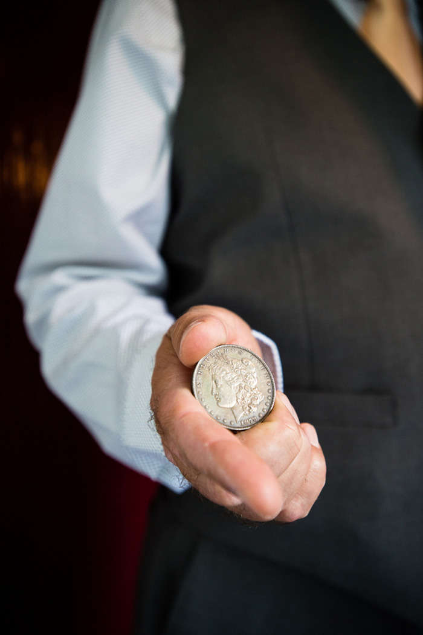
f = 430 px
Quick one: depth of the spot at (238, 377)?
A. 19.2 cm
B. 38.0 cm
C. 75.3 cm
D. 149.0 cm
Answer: A. 19.2 cm
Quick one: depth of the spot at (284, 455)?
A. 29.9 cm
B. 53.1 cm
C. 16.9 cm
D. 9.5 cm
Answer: C. 16.9 cm
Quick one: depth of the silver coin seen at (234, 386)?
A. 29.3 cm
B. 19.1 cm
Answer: B. 19.1 cm
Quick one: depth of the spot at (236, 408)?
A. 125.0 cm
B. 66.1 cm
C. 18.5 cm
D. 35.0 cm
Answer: C. 18.5 cm
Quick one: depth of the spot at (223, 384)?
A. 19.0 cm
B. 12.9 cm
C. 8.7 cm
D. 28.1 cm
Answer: A. 19.0 cm
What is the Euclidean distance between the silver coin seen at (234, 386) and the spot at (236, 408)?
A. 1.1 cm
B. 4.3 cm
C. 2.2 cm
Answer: A. 1.1 cm
